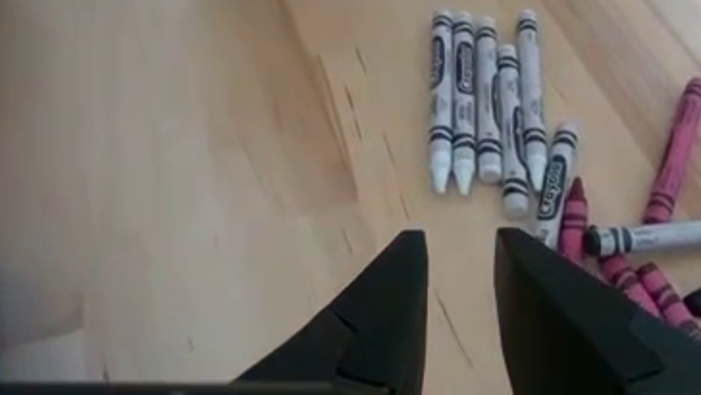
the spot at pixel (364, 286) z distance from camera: 8 centimetres.
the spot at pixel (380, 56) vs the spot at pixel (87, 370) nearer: The spot at pixel (87, 370).
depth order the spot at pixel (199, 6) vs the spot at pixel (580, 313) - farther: The spot at pixel (199, 6).
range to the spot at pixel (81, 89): 25 centimetres.
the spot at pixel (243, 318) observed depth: 20 centimetres.
